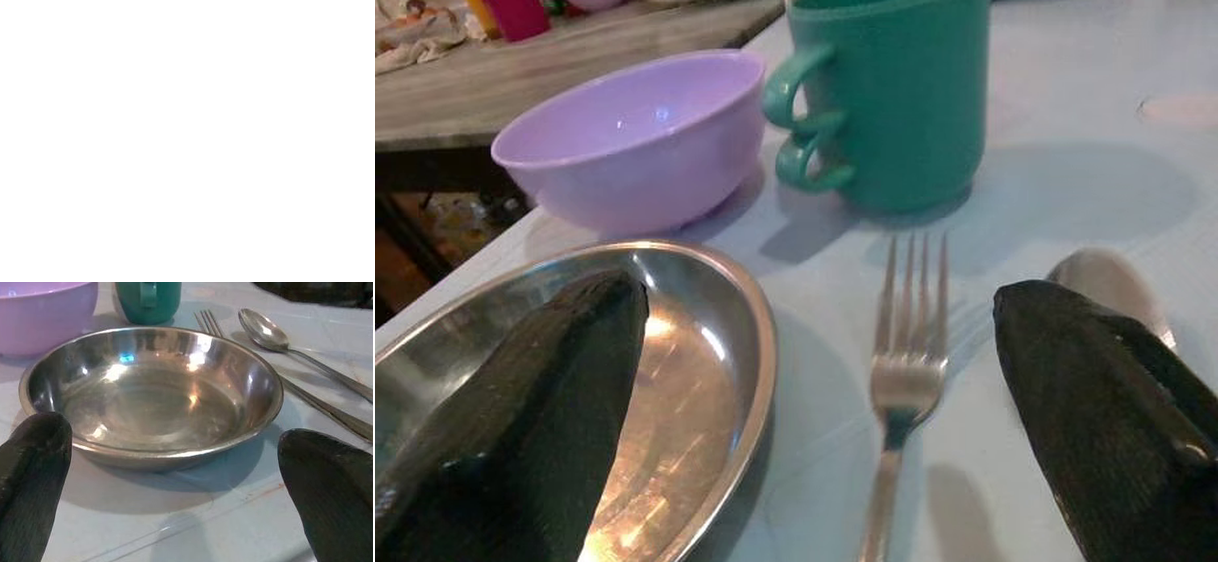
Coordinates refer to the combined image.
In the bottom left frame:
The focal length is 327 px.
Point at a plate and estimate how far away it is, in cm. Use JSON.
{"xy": [151, 395], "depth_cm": 23.4}
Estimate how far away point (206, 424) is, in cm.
20.9
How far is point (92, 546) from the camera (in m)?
0.141
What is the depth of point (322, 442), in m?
0.082
